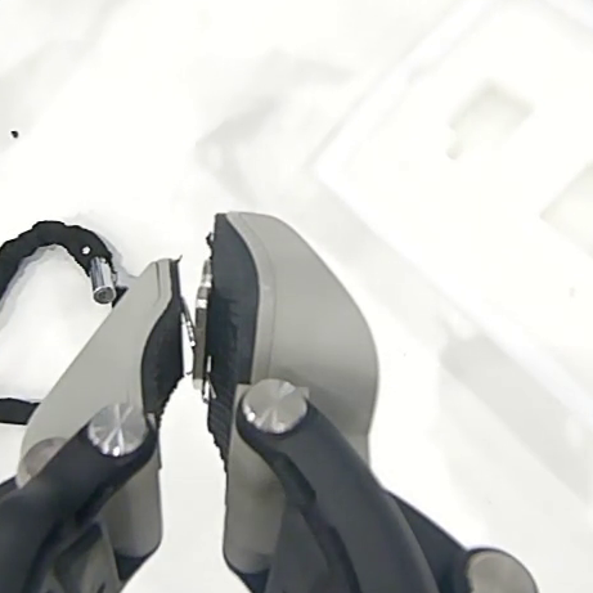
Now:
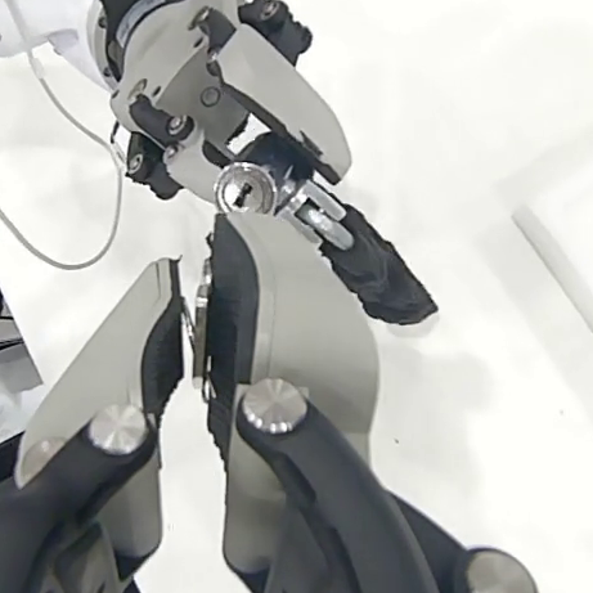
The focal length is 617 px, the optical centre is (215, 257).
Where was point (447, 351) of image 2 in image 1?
hidden
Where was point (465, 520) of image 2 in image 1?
hidden
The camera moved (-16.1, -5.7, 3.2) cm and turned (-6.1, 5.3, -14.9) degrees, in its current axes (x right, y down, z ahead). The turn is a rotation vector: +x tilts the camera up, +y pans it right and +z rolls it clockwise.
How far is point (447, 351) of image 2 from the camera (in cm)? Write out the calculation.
Match in image 1: hidden, so can't triangulate
Depth by eye: about 44.4 cm
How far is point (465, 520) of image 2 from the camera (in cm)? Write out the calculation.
Match in image 1: hidden, so can't triangulate
Depth by eye: about 41.7 cm
